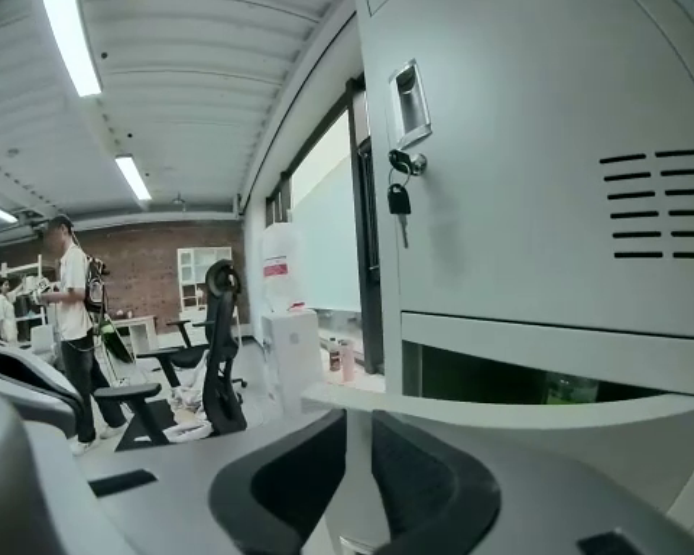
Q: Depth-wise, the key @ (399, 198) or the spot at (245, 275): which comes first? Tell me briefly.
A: The key @ (399, 198), I think.
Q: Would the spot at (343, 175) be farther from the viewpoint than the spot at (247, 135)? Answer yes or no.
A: no
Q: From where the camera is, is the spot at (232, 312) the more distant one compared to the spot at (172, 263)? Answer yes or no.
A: no
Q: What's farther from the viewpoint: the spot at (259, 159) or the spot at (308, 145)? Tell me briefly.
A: It's the spot at (259, 159).
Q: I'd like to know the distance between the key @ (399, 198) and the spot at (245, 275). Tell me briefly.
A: About 4.58m apart.
